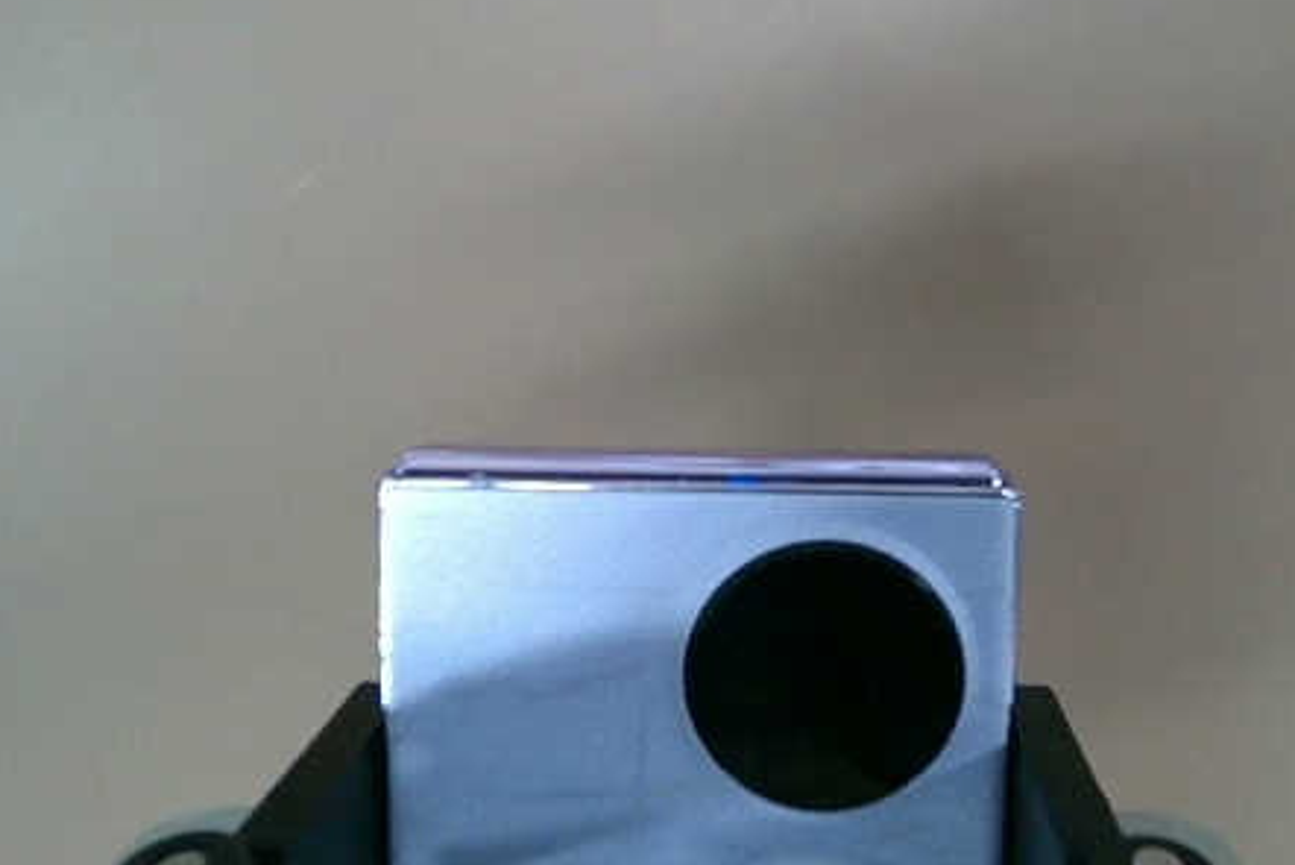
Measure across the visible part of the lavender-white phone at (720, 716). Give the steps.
Physical span: about 6.9 cm
Edges: (388, 716), (1006, 716)
Span in the image = 1006 - 388 = 618 px
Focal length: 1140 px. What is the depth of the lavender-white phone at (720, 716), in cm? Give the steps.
Depth = focal length * physical span / span in the image = 1140 * 6.9 / 618 = 12.7 cm
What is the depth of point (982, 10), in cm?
41.7
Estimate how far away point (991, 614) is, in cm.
12.5
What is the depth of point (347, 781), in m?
0.129
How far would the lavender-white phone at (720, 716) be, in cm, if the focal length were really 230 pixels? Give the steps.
Depth = focal length * physical span / span in the image = 230 * 6.9 / 618 = 2.6 cm
